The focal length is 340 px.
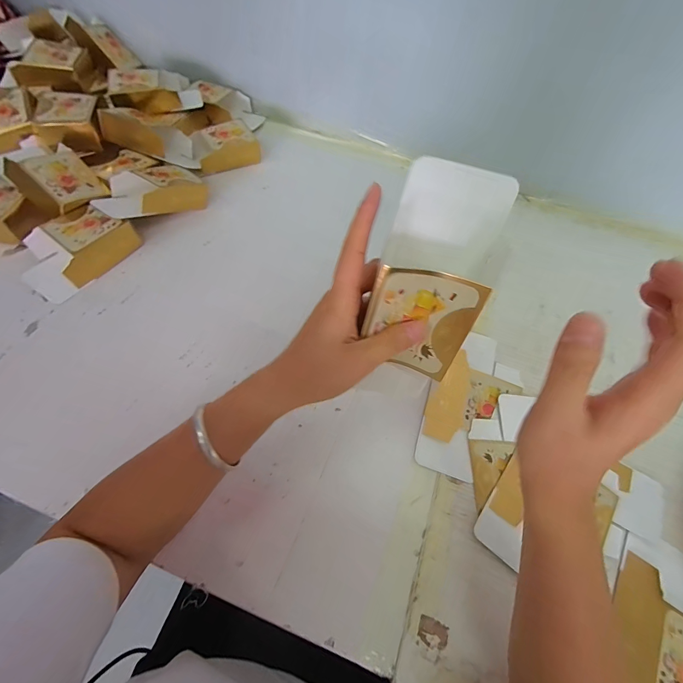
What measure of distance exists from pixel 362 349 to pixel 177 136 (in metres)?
0.544

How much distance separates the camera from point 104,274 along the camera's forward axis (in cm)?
46.0

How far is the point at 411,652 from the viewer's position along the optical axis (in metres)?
0.288

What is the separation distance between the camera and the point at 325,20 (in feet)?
1.791

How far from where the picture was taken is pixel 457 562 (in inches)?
12.69

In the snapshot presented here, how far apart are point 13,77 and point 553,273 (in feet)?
3.081

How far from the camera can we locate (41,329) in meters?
0.416

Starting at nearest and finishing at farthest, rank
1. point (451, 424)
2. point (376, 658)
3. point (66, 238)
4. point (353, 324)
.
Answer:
point (353, 324) < point (376, 658) < point (451, 424) < point (66, 238)

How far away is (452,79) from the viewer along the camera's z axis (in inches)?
23.30

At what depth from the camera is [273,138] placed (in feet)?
2.245

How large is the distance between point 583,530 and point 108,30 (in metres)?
1.000

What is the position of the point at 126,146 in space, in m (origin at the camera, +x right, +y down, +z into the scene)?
(-0.339, -0.307, 0.535)

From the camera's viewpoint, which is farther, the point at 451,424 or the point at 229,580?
the point at 451,424

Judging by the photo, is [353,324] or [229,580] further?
[229,580]

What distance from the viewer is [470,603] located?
1.015 feet

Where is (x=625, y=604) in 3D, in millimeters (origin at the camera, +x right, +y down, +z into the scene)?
(260, 241, 310)

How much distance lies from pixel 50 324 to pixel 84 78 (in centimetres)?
47.3

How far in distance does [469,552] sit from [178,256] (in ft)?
1.655

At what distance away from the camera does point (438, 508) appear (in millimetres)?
345

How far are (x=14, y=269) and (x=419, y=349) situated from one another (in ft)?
1.771

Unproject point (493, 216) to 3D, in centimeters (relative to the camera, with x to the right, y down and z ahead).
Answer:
(9.8, -8.0, 21.9)

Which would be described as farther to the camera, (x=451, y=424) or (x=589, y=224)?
(x=589, y=224)

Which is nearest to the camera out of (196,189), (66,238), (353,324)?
(353,324)
